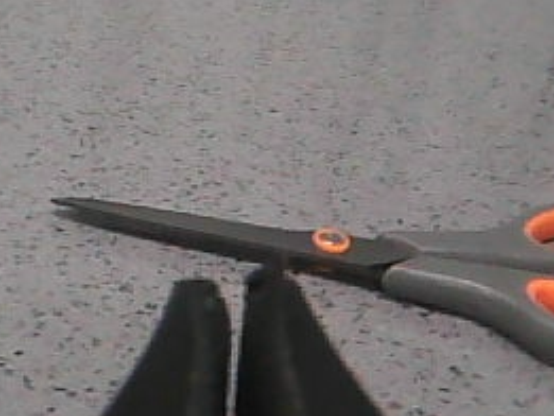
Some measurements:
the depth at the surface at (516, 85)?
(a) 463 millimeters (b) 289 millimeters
(a)
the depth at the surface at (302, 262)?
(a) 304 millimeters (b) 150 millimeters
(a)
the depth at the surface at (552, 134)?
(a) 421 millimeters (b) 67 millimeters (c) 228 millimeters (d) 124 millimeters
(a)
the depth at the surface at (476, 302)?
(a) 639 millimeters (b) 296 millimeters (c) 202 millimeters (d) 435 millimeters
(b)
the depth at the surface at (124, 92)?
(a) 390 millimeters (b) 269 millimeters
(a)
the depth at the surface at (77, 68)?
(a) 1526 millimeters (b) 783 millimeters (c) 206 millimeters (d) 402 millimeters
(d)
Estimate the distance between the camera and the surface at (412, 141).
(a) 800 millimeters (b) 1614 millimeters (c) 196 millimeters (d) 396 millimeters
(d)
